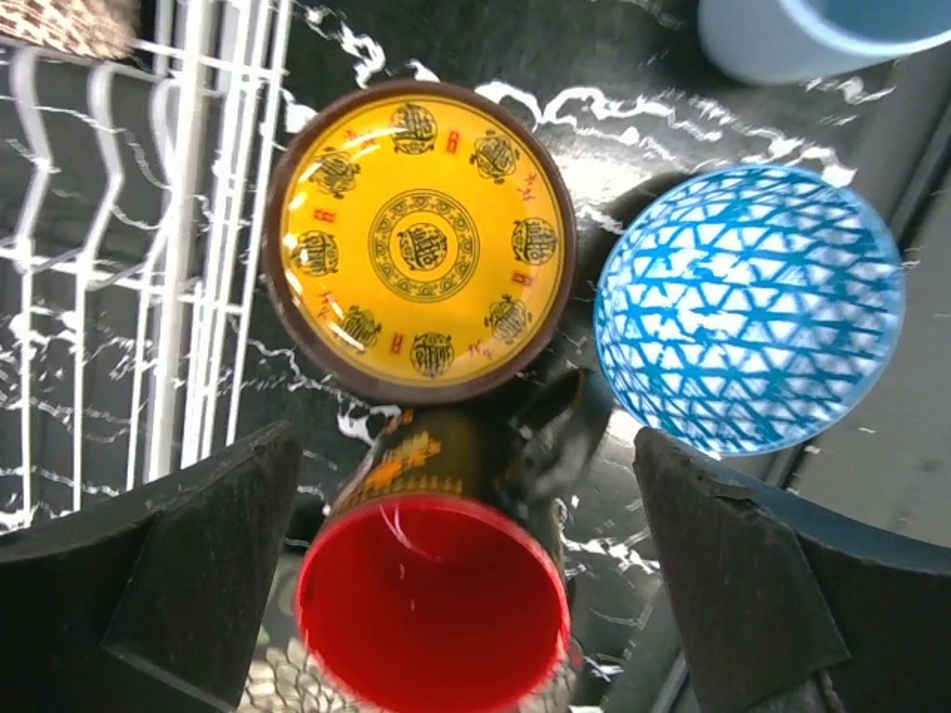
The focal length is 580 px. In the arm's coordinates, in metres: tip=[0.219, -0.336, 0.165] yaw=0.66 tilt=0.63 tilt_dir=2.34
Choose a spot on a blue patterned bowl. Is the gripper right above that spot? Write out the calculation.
Blue patterned bowl: pixel (751, 300)
Spot straight below the gripper: (496, 329)
Error right in the picture ≈ 0.121 m
Error up in the picture ≈ 0.019 m
Picture right, in the arm's axes = (cos(yaw), sin(yaw)) = (cos(0.66), sin(0.66)) = (0.790, 0.613)
Picture up, in the arm's axes = (-sin(yaw), cos(yaw)) = (-0.613, 0.790)
Move = error right × picture right + error up × picture up = 0.121 × (0.790, 0.613) + 0.019 × (-0.613, 0.790) = (0.084, 0.089) m
Target = tip + move = (0.219, -0.336) + (0.084, 0.089) = (0.303, -0.247) m
Distance to move = √(0.084² + 0.089²) = 0.122 m
Lined up (within 0.02 m)? 0.122 ≥ 0.02, so no
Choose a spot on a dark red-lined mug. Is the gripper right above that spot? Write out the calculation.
Dark red-lined mug: pixel (434, 600)
Spot straight below the gripper: (496, 329)
Error right in the picture ≈ -0.027 m
Error up in the picture ≈ -0.134 m
Picture right, in the arm's axes = (cos(yaw), sin(yaw)) = (cos(0.66), sin(0.66)) = (0.790, 0.613)
Picture up, in the arm's axes = (-sin(yaw), cos(yaw)) = (-0.613, 0.790)
Move = error right × picture right + error up × picture up = -0.027 × (0.790, 0.613) + (-0.134) × (-0.613, 0.790) = (0.061, -0.122) m
Target = tip + move = (0.219, -0.336) + (0.061, -0.122) = (0.280, -0.458) m
Distance to move = √(0.061² + (-0.122)²) = 0.136 m
Lined up (within 0.02 m)? 0.136 ≥ 0.02, so no
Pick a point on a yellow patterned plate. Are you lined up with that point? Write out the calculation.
Yellow patterned plate: pixel (421, 233)
Spot straight below the gripper: (496, 329)
Error right in the picture ≈ -0.038 m
Error up in the picture ≈ 0.046 m
Picture right, in the arm's axes = (cos(yaw), sin(yaw)) = (cos(0.66), sin(0.66)) = (0.790, 0.613)
Picture up, in the arm's axes = (-sin(yaw), cos(yaw)) = (-0.613, 0.790)
Move = error right × picture right + error up × picture up = -0.038 × (0.790, 0.613) + 0.046 × (-0.613, 0.790) = (-0.058, 0.013) m
Target = tip + move = (0.219, -0.336) + (-0.058, 0.013) = (0.161, -0.323) m
Distance to move = √((-0.058)² + 0.013²) = 0.059 m
Lined up (within 0.02 m)? 0.059 ≥ 0.02, so no
